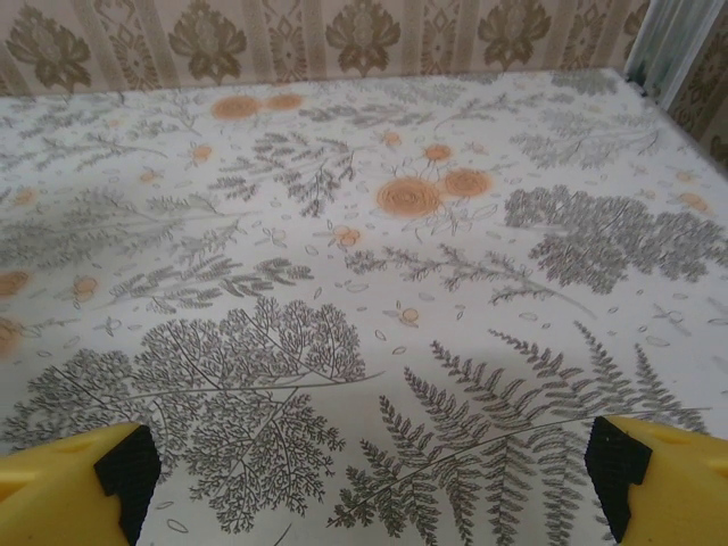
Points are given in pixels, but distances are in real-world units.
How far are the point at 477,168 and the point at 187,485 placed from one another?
0.251 m

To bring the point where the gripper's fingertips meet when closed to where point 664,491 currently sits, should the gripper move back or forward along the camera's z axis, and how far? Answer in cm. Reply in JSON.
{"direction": "back", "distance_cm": 2.2}

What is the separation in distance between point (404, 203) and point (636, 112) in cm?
22.4

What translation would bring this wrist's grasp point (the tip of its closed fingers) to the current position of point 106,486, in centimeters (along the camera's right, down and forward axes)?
(-4.7, 0.2, -1.6)

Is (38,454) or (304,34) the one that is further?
(304,34)

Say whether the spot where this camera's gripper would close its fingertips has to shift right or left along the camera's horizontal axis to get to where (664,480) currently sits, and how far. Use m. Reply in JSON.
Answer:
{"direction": "right", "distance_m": 0.047}

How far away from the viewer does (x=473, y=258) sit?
249 mm

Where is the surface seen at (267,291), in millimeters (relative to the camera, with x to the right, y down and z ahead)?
(-52, 10, 235)

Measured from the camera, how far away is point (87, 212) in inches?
11.05

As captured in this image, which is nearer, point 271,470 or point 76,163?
point 271,470

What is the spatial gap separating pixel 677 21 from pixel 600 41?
61 mm

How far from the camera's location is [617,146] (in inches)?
12.70

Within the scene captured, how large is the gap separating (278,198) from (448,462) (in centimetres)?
18.8

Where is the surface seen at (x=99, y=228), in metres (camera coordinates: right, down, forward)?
(-0.164, -0.027, 0.270)

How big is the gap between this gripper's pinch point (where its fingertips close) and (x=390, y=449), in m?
0.093

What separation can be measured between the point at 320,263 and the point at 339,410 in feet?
0.287

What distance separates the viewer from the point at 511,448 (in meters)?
0.178

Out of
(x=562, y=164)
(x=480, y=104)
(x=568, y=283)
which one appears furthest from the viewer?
(x=480, y=104)

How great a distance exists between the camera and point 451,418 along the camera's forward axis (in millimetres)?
187

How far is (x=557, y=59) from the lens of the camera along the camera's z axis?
43.4 cm

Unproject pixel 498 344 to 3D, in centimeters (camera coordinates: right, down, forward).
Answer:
(6.3, 3.4, 21.1)

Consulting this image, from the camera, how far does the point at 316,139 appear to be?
1.091ft

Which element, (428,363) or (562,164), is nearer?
(428,363)

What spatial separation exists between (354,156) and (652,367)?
22.1 centimetres

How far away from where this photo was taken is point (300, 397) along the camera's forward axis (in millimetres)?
194

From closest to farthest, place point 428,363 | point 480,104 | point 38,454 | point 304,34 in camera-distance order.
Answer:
point 38,454
point 428,363
point 480,104
point 304,34

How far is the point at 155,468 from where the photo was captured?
94mm
